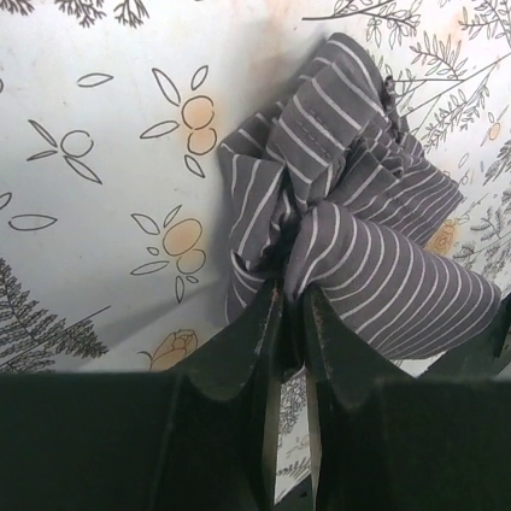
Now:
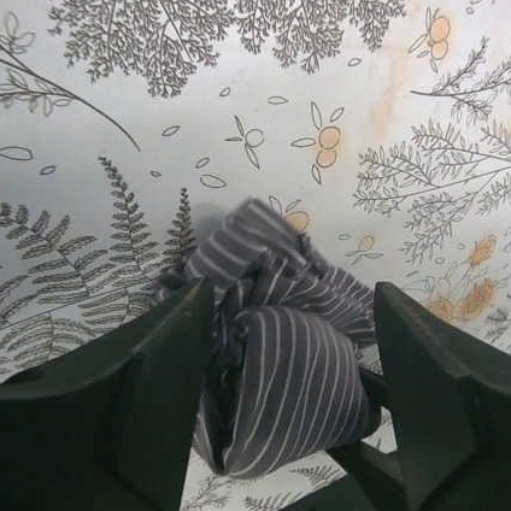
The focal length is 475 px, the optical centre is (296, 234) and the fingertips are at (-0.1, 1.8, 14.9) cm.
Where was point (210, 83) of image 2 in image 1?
out of view
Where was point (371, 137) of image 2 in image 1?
[261, 97]
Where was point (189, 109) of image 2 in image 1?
out of view
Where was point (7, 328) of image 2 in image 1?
out of view
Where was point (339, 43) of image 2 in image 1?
out of view
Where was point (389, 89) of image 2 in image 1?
[270, 23]
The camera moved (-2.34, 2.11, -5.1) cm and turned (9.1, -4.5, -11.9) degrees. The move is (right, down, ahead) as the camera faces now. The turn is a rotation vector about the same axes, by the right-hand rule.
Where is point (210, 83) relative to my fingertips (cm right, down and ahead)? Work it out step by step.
Match in image 1: out of view, so can't triangulate
Estimated depth ≈ 14.8 cm
Right of the camera = (x − centre x) × depth ÷ focal length = (210 − 296) × 14.8 ÷ 475 = -2.7 cm
Down from the camera = (y − centre y) × depth ÷ focal length = (83 − 234) × 14.8 ÷ 475 = -4.7 cm
Offset = (right, down, depth) − fingertips = (-2.7, -4.7, 14.8) − (-0.1, 1.8, 14.9) = (-2.6, -6.5, -0.1) cm
Between the fingers? no
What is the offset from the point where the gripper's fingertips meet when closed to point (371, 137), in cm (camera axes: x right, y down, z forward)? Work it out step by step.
Match in image 1: (261, 97)
Lens distortion: small
Without the rotation = (261, 97) rotated by (-9.1, 4.5, 11.9) degrees = (319, 175)
Shift in x = 319 − 371 = -52 px
Pixels from centre = 319 − 296 = 23 px
Depth = (focal length × move right − pixels from centre × move ahead) ÷ shift = (475 × (-2.34) − 23 × (-5.1)) ÷ (-52) = (-1111.5 − (-117.3)) ÷ (-52) = -994.2 ÷ (-52) = 19.1 cm
Right of the camera = (x − centre x) × depth ÷ focal length = (371 − 296) × 19.1 ÷ 475 = 3.0 cm
Down from the camera = (y − centre y) × depth ÷ focal length = (137 − 234) × 19.1 ÷ 475 = -3.9 cm
Offset = (right, down, depth) − fingertips = (3.0, -3.9, 19.1) − (-0.1, 1.8, 14.9) = (3.1, -5.7, 4.2) cm
Between the fingers? no
